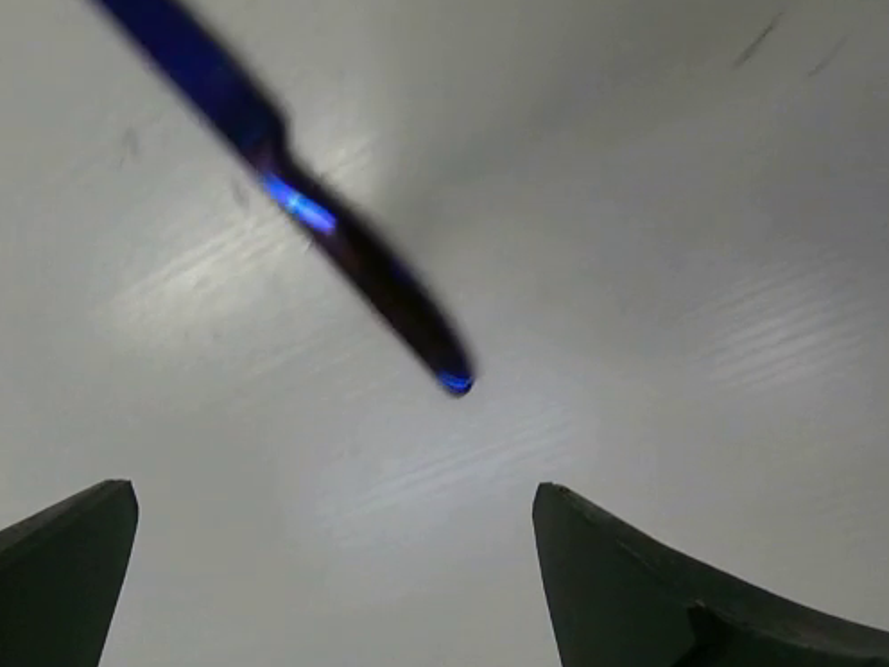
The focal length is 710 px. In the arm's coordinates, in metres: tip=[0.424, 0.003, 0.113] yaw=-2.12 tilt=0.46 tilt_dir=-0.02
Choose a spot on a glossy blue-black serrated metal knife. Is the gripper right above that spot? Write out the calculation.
Glossy blue-black serrated metal knife: at (153, 15)
Going straight down, the gripper lands at: (414, 335)
Gap right in the image ≈ -0.079 m
Gap up in the image ≈ 0.094 m
Image right, in the arm's axes = (cos(yaw), sin(yaw)) = (cos(-2.12), sin(-2.12)) = (-0.522, -0.853)
Image up, in the arm's axes = (-sin(yaw), cos(yaw)) = (0.853, -0.522)
Move = gap right × image right + gap up × image up = -0.079 × (-0.522, -0.853) + 0.094 × (0.853, -0.522) = (0.121, 0.018) m
Goal = tip + move = (0.424, 0.003) + (0.121, 0.018) = (0.545, 0.021) m
Length of the move = √(0.121² + 0.018²) = 0.122 m
Lined up (within 0.02 m)? 0.122 ≥ 0.02, so no
